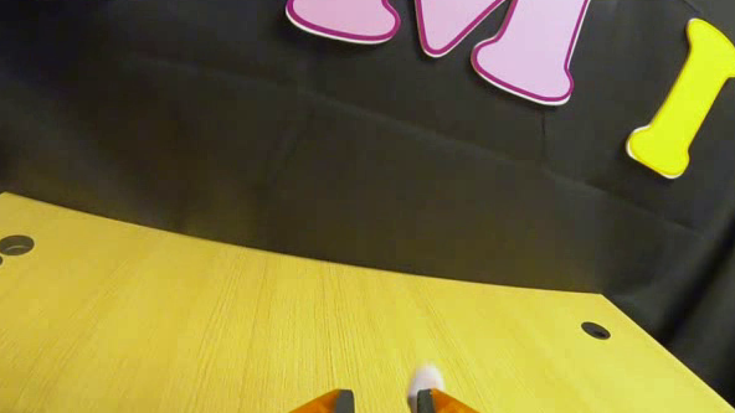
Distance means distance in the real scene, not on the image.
The segment joining the spot at pixel 106,102 and the spot at pixel 668,104 has a length of 74.2 centimeters.
The segment joining the spot at pixel 644,106 and the spot at pixel 186,160 has a length of 60.3 centimeters.
The segment joining the spot at pixel 689,4 and the spot at pixel 396,75 has a length of 46.9 centimeters.
The range from the camera to the spot at pixel 644,106 is 43.9 centimeters.
The camera is separated from the spot at pixel 668,104 by 43.8 centimeters.
As far as I can tell, the spot at pixel 689,4 is 36.0 centimeters from the camera.
The spot at pixel 106,102 sits 38.1 centimeters from the camera.
